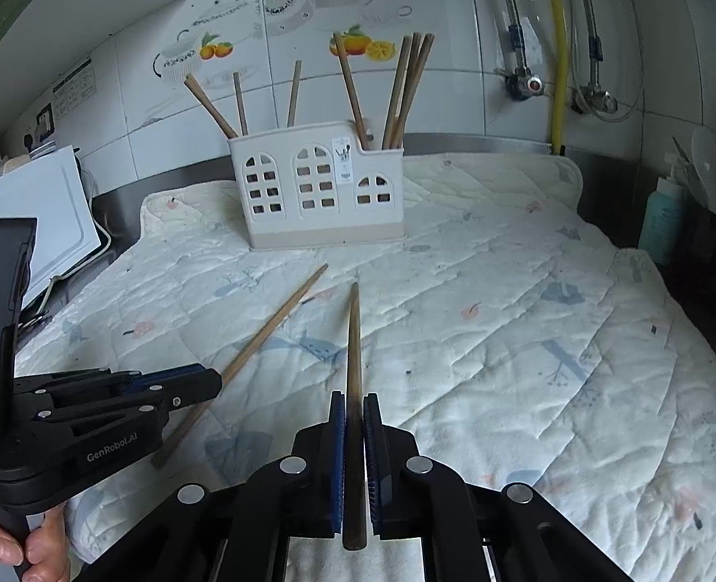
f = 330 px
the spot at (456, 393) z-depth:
17.6cm
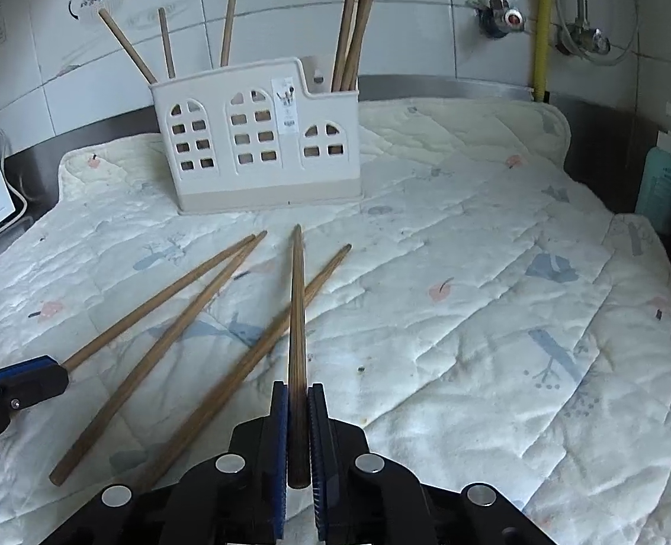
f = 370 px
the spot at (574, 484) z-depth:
10.9cm
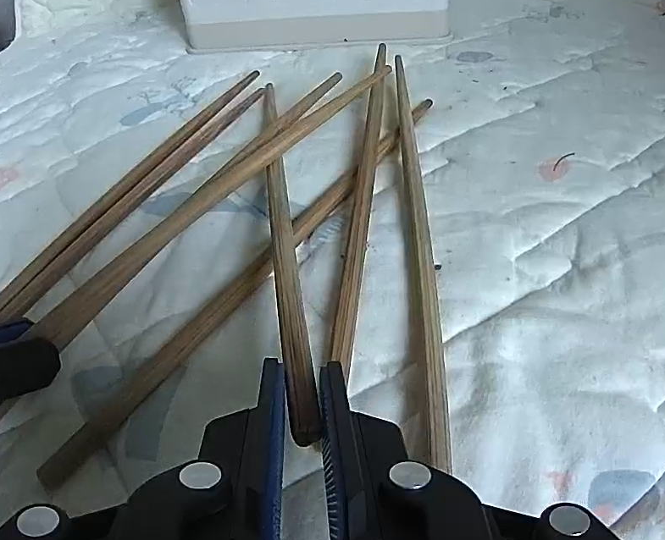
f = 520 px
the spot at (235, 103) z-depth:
27.7cm
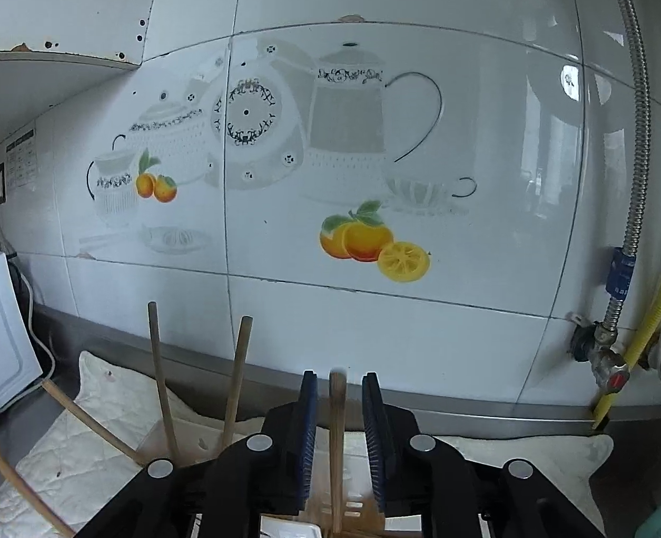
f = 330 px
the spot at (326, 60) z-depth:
24.1cm
